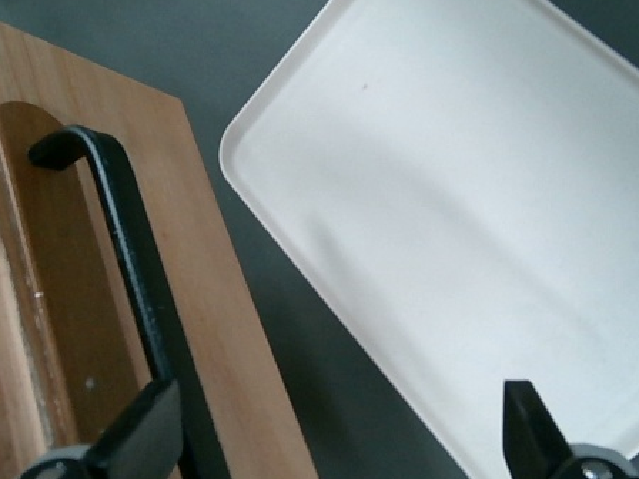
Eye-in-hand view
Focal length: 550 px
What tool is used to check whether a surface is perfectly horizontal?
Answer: A spirit level
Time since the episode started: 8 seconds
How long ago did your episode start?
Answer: 8 seconds ago
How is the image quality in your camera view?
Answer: The image is a little soft and grainy, but the main objects are clear.
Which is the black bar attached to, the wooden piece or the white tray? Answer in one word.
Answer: Wooden
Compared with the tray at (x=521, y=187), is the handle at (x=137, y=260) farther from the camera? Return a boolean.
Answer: False
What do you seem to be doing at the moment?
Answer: I seem to be reaching for the black handle on the wooden piece.
